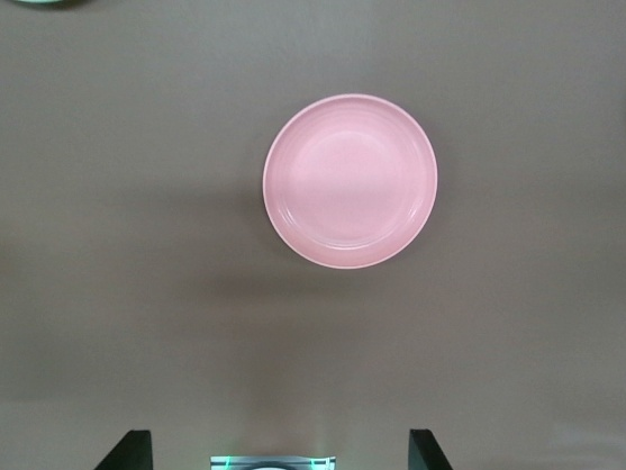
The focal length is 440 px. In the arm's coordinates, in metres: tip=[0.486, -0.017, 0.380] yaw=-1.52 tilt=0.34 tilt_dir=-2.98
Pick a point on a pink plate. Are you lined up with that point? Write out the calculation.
Pink plate: at (351, 181)
Spot straight below the gripper: (285, 192)
Error right in the picture ≈ 0.078 m
Error up in the picture ≈ 0.010 m
Picture right, in the arm's axes = (cos(yaw), sin(yaw)) = (cos(-1.52), sin(-1.52)) = (0.051, -0.999)
Picture up, in the arm's axes = (-sin(yaw), cos(yaw)) = (0.999, 0.051)
Move = error right × picture right + error up × picture up = 0.078 × (0.051, -0.999) + 0.010 × (0.999, 0.051) = (0.014, -0.077) m
Goal = tip + move = (0.486, -0.017) + (0.014, -0.077) = (0.500, -0.094) m
Distance to move = √(0.014² + (-0.077)²) = 0.078 m
Lined up (within 0.02 m)? 0.078 ≥ 0.02, so no
